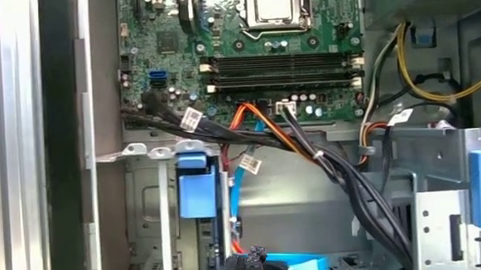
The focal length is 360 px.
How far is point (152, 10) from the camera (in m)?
0.360
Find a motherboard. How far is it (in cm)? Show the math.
Location: (239, 9)
Edge pixels: (119, 17), (358, 17)
Span in the image = 358 - 119 = 239 px
True span ≈ 24.3 cm
Depth = focal length · true span / span in the image = 360 · 24.3 / 239 = 36.6 cm
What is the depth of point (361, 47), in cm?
36.5
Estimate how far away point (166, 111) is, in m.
0.300
